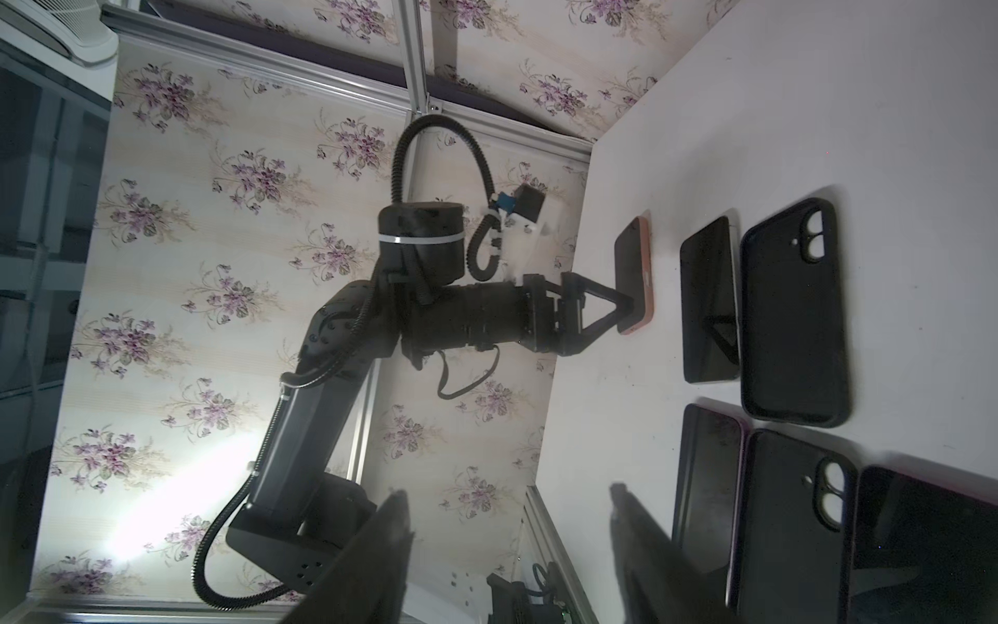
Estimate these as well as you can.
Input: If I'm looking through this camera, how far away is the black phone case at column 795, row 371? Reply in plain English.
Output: In camera coordinates, the black phone case at column 795, row 371 has a depth of 0.252 m.
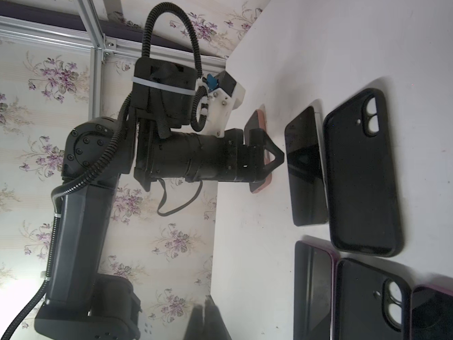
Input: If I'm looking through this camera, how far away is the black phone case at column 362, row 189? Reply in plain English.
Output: In camera coordinates, the black phone case at column 362, row 189 has a depth of 0.232 m.
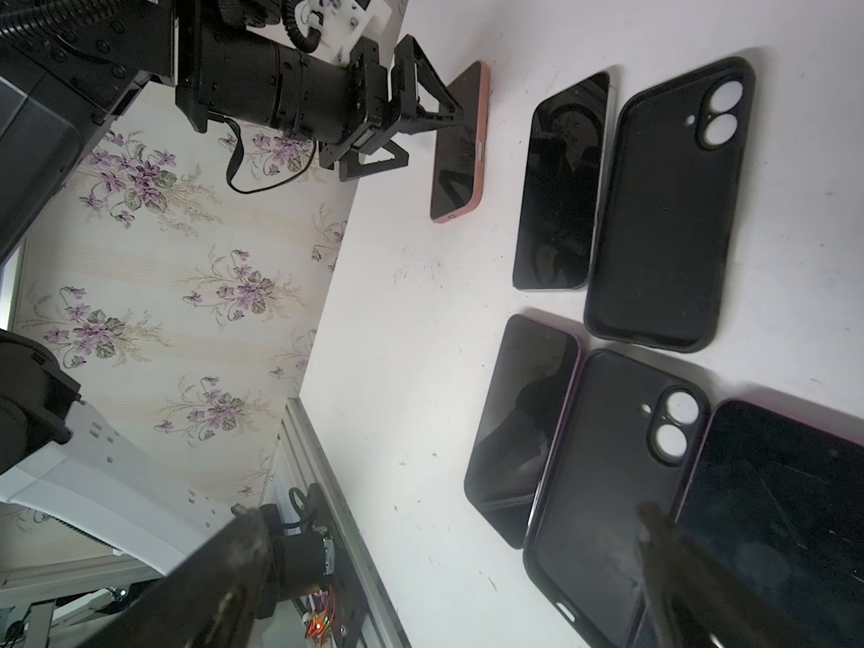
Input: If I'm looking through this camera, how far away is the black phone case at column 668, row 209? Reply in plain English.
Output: In camera coordinates, the black phone case at column 668, row 209 has a depth of 0.226 m.
